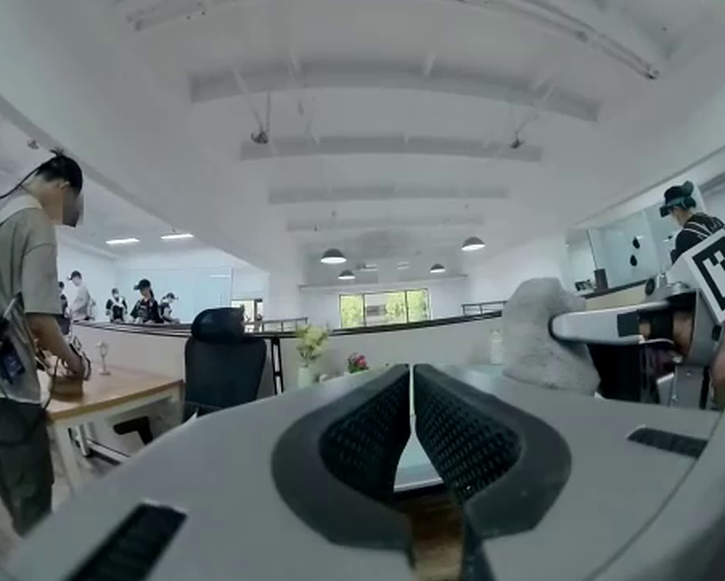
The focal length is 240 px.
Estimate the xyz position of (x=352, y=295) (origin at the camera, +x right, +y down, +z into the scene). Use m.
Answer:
(-0.274, 0.140, 6.892)

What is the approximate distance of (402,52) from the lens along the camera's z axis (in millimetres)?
1737

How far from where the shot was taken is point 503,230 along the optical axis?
521.9 cm

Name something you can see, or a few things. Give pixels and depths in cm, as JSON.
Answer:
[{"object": "cloth", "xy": [540, 337], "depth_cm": 18.8}]

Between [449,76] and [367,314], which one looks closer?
[449,76]

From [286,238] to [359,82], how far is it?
4.502 m

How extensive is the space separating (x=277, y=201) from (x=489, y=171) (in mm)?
4426

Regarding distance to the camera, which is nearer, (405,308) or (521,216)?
(521,216)

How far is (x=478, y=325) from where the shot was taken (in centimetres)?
128.0

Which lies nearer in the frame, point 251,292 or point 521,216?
point 521,216

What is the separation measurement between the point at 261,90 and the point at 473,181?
4.277 m

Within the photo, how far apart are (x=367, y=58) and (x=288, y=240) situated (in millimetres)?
4845

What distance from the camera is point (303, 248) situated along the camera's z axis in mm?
7160

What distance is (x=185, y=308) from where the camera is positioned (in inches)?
197.20

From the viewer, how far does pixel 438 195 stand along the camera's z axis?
475.1 centimetres

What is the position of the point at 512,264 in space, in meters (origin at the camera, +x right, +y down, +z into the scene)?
(3.469, -0.514, 4.950)

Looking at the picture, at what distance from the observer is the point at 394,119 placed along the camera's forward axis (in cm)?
287.0

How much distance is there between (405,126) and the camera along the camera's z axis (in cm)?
301.1
